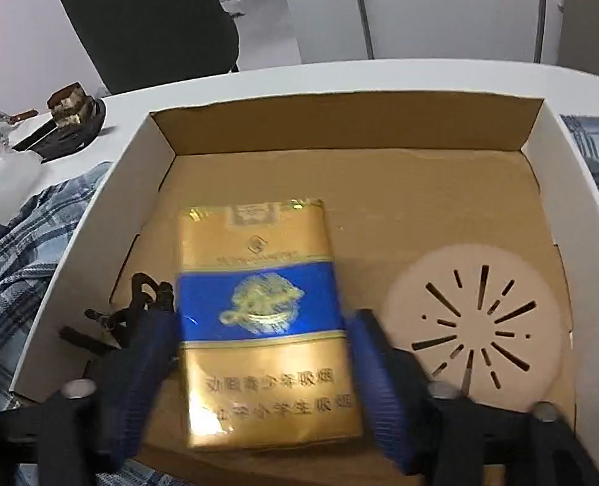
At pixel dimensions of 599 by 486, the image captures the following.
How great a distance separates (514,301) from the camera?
0.134 m

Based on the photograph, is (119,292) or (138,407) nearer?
(138,407)

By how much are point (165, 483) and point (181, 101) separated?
300mm

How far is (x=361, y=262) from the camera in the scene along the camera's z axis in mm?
176

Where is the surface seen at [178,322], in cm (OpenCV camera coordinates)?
(-3.8, 2.5, 11.3)

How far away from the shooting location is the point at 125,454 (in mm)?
63

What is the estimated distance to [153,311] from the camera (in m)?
0.109

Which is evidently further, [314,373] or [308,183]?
[308,183]

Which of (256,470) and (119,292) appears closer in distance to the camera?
(256,470)

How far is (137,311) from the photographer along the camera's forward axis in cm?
13.4

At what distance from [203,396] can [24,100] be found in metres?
1.919

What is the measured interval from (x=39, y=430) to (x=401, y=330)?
122mm

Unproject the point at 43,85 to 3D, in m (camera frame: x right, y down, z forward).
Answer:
(-1.262, -0.781, 1.444)

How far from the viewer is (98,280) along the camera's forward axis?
0.574 ft

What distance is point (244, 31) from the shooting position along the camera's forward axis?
7.355 feet

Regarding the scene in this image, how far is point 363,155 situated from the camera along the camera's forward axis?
0.213 meters

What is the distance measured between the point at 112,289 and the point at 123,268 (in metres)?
0.015

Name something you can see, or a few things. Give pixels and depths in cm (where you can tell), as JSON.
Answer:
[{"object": "cardboard box", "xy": [596, 276]}, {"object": "gold-and-blue pack", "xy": [267, 325], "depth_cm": 11.4}]
